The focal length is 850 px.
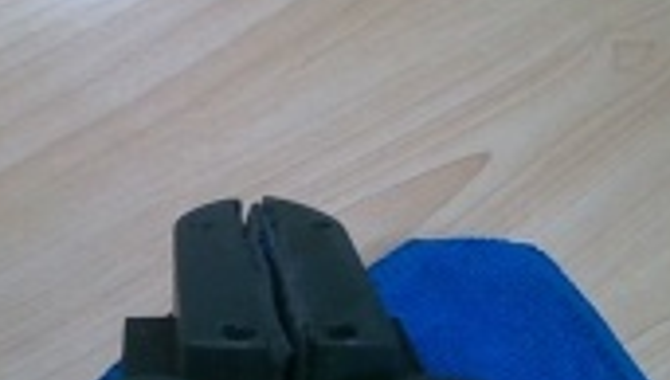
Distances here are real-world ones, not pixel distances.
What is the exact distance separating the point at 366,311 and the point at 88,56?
0.560 feet

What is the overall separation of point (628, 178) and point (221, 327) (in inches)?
8.04

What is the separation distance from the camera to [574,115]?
27.5 cm

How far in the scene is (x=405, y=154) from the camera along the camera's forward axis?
248 mm

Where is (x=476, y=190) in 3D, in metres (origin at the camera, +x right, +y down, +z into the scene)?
(0.037, 0.000, 0.247)

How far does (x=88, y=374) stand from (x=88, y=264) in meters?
0.029

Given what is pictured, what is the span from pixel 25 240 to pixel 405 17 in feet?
0.471

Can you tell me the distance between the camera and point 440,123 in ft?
0.846

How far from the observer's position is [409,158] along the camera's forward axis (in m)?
0.247

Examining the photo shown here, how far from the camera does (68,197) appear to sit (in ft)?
0.683

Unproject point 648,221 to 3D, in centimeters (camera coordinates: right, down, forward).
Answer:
(8.5, 0.9, 25.8)

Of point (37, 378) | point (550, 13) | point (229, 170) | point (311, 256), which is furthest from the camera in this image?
point (550, 13)

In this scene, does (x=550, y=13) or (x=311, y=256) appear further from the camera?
(x=550, y=13)

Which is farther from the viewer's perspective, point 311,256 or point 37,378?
point 37,378

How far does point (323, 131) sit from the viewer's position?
0.802 feet

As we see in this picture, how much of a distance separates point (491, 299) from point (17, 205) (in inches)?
4.66

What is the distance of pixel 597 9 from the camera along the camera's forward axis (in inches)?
12.13

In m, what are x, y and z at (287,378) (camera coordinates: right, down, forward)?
(-0.005, 0.019, 0.086)

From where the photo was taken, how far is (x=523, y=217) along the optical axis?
0.246 metres

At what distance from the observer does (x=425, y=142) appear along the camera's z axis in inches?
9.93

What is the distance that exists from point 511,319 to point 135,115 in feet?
0.360

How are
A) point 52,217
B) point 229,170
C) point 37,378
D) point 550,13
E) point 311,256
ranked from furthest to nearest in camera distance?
point 550,13, point 229,170, point 52,217, point 37,378, point 311,256
